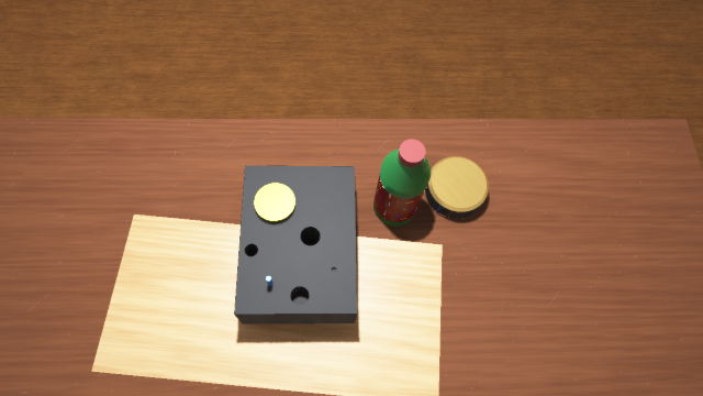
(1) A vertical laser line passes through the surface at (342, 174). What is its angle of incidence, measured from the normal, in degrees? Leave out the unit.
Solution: 0
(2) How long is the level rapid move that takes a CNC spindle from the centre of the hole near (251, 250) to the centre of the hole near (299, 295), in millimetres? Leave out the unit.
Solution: 83
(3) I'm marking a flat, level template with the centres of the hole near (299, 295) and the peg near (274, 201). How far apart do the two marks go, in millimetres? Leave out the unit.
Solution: 122
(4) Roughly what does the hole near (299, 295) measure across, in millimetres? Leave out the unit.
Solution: 23
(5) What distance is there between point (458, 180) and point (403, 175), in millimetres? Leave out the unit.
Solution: 145
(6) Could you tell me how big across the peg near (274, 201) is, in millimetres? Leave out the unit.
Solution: 51
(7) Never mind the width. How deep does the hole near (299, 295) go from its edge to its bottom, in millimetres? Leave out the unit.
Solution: 25
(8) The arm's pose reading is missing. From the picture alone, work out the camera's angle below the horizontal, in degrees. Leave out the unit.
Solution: 67
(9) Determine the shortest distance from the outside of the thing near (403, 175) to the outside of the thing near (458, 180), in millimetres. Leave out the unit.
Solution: 16
